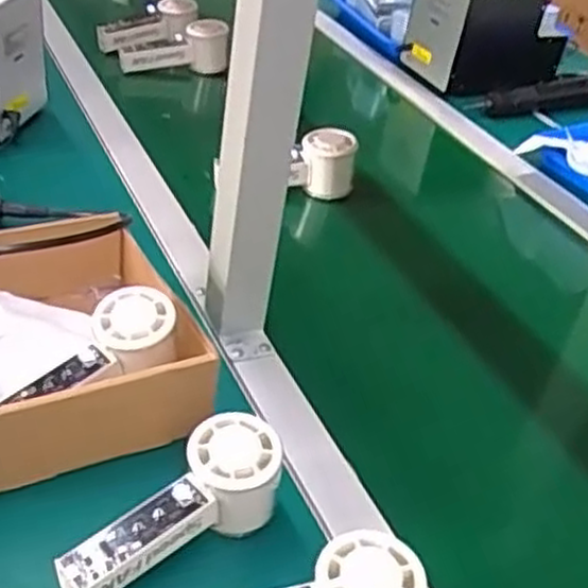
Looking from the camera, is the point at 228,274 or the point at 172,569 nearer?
the point at 172,569

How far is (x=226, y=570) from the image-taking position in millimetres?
494

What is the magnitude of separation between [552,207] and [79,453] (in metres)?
0.640

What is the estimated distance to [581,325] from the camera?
2.993 ft

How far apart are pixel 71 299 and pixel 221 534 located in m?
0.262

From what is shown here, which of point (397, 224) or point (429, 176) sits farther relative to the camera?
point (429, 176)

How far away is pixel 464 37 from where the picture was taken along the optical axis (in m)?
1.089

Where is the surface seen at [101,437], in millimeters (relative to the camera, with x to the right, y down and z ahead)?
(-126, 94, 524)

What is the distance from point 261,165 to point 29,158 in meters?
0.393

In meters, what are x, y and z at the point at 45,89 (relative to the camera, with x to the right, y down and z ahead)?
(-0.294, -0.242, 0.939)

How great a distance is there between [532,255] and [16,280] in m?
0.605

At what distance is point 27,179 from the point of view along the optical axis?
83.7cm

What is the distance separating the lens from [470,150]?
3.552 ft

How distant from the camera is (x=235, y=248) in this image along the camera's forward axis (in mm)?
606

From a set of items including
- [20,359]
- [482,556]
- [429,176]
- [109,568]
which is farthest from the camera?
[429,176]

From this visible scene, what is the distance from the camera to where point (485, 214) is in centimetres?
106.4

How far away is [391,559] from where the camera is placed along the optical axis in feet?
1.454

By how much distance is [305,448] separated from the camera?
596mm

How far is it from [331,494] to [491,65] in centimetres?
77.2

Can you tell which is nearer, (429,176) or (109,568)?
(109,568)

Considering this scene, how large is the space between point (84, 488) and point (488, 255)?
2.150 feet

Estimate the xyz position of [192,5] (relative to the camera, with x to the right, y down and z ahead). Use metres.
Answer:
(-0.142, -0.402, 1.128)

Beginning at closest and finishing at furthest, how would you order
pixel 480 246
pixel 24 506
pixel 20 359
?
pixel 24 506 < pixel 20 359 < pixel 480 246
